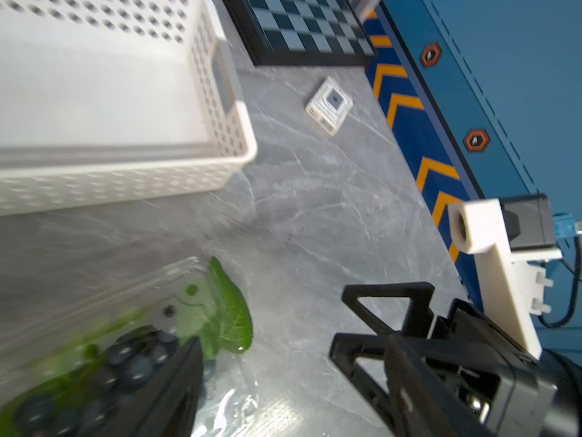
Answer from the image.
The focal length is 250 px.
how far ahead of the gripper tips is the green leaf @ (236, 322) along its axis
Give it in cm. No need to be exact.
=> 9 cm
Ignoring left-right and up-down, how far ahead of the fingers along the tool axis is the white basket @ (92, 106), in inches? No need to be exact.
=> 9 in
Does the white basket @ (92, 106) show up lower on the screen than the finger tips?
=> no
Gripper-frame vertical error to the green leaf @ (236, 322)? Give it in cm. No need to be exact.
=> 9 cm down
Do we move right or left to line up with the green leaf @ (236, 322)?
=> left
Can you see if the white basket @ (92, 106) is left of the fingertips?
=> yes
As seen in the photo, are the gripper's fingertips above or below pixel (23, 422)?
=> above
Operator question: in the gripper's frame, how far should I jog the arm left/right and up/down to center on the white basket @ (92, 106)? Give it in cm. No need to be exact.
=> 21 cm left / 5 cm up
